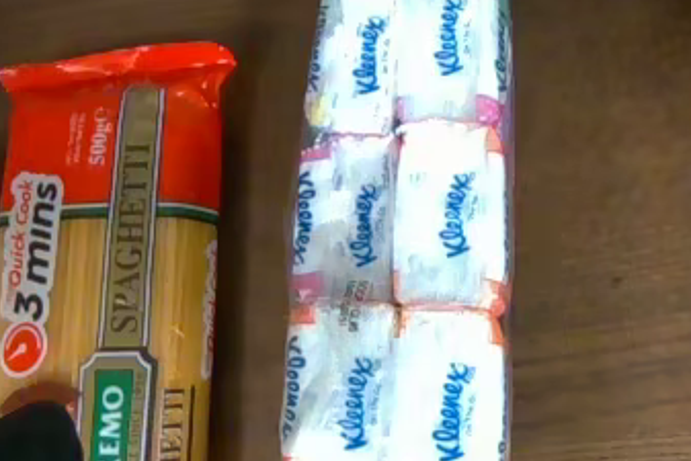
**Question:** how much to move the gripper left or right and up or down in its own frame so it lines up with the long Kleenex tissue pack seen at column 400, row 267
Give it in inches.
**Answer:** left by 0.3; down by 1.0

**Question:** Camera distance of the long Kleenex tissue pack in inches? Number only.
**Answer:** 7.3

